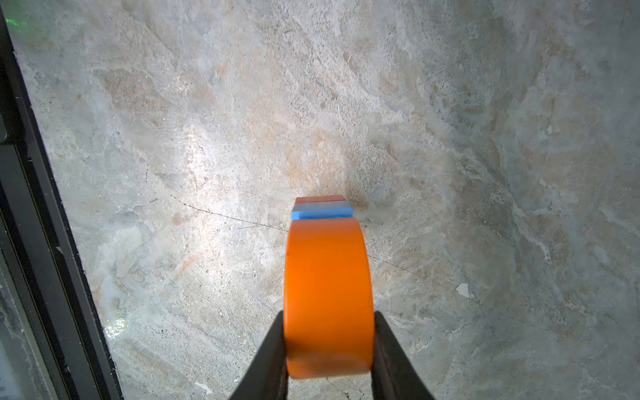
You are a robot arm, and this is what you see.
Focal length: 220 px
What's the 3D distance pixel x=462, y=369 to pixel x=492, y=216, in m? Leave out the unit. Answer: 0.188
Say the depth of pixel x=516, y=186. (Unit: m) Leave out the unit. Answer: 0.251
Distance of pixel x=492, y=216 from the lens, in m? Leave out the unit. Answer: 0.254
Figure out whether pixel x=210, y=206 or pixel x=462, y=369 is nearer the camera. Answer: pixel x=210, y=206
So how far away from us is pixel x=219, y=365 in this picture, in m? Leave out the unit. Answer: 0.251
